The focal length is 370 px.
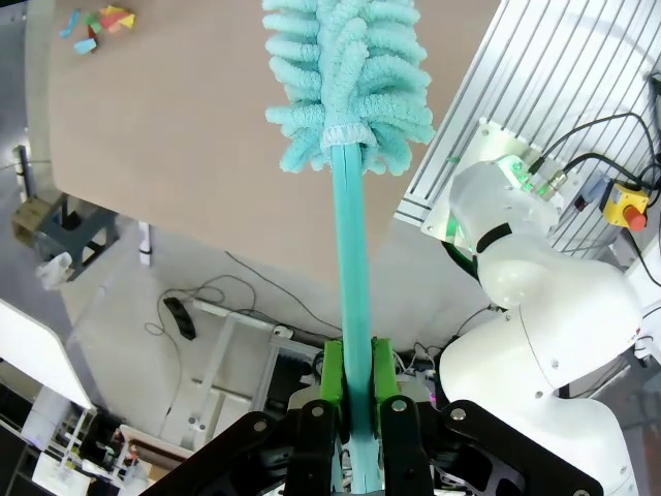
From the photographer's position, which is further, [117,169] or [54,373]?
[54,373]

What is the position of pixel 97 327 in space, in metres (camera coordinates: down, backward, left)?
(0.554, -2.430, 1.816)

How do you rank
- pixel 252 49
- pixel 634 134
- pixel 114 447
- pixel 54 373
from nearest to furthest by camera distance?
1. pixel 252 49
2. pixel 634 134
3. pixel 54 373
4. pixel 114 447

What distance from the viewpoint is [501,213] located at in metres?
0.495

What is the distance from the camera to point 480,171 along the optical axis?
582 mm

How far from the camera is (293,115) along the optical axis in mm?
120

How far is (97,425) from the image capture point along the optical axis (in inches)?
151.09

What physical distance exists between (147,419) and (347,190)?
429.1cm

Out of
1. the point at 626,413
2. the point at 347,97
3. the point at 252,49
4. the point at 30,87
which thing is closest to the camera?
the point at 347,97

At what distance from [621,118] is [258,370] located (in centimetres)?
233.5

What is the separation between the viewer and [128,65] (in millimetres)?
418

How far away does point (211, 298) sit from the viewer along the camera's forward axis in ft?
6.601

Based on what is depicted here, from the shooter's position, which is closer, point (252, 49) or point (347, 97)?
point (347, 97)

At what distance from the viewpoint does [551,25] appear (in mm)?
437

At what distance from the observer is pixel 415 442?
0.283 feet

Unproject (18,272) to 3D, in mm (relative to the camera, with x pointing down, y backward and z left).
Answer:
(140, -2190, 2500)

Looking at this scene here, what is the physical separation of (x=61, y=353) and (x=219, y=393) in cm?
174.3

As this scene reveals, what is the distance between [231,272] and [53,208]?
0.990 m

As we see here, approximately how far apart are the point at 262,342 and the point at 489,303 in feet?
4.224

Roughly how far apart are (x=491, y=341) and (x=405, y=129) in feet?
1.063

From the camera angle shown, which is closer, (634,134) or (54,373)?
(634,134)

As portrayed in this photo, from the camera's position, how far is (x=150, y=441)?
4.406 ft

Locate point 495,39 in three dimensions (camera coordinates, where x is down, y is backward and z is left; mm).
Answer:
(-329, -473, -245)
